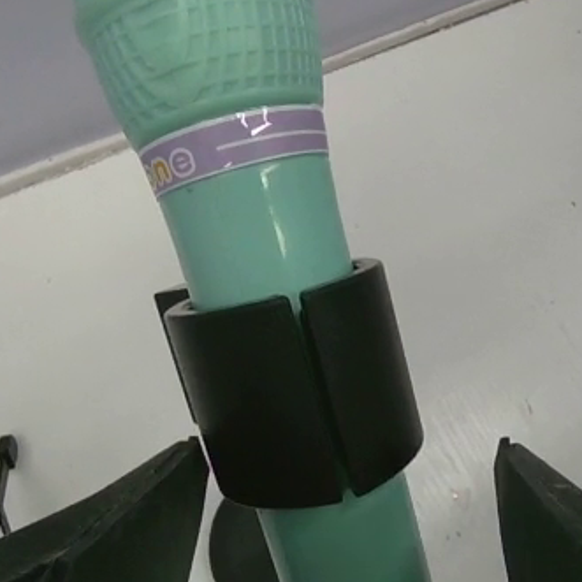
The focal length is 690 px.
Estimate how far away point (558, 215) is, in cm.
54.8
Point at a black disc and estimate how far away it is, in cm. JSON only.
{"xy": [243, 567], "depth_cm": 42.4}
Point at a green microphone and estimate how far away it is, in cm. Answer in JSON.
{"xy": [196, 30], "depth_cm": 11.4}
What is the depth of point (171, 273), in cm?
49.1
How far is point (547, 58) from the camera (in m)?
0.599
